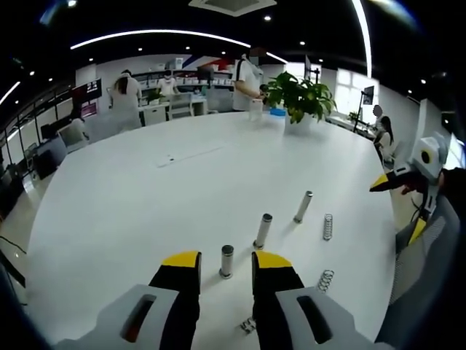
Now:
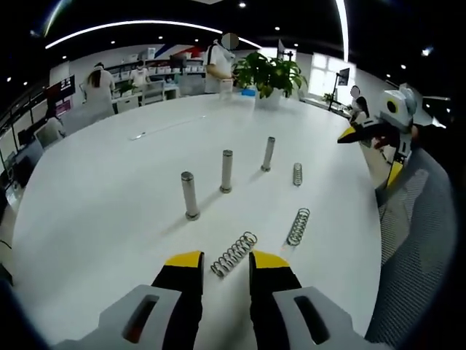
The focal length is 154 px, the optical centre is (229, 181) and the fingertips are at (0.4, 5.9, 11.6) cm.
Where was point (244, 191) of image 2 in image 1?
[276, 247]
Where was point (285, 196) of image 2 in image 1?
[313, 253]
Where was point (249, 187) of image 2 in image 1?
[281, 242]
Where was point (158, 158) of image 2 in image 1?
[188, 196]
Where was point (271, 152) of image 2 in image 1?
[306, 206]
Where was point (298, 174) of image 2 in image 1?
[329, 227]
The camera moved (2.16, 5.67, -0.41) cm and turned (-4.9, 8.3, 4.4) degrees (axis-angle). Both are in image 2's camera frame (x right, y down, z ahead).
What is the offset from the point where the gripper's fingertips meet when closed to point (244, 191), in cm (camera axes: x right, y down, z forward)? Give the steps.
In image 1: (276, 247)
Lens distortion: too large to triangulate
Depth ≈ 21.4 cm
Right of the camera = (x - centre x) * depth / focal length = (244 - 229) * 21.4 / 154 = 2.1 cm
Down from the camera = (y - centre y) * depth / focal length = (191 - 181) * 21.4 / 154 = 1.4 cm
From the fingertips = (right, down, depth) - fingertips = (2.1, 1.4, 21.4) - (0.4, 5.9, 11.6) = (1.7, -4.5, 9.8) cm
Between the fingers? no
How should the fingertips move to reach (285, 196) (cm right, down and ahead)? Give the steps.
In image 1: (313, 253)
Lens distortion: too large to triangulate
Depth ≈ 20.9 cm
Right of the camera ≈ 7.9 cm
Down from the camera ≈ 2.1 cm
From the fingertips = (right, down, depth) - fingertips = (7.9, 2.1, 20.9) - (0.4, 5.9, 11.6) = (7.5, -3.8, 9.3) cm
Between the fingers? no
